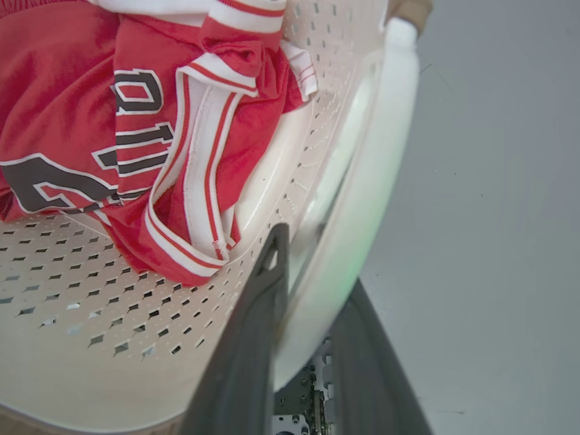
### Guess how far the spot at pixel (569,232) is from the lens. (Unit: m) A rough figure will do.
Around 0.37 meters

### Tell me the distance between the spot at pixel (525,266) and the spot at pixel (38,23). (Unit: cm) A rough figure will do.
Around 54 centimeters

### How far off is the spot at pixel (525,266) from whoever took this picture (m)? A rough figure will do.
Around 0.38 meters

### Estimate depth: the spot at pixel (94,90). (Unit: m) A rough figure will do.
Around 0.18 meters

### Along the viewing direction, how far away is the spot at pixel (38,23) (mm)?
Around 180 millimeters

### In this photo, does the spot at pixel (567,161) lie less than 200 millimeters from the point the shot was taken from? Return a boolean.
False

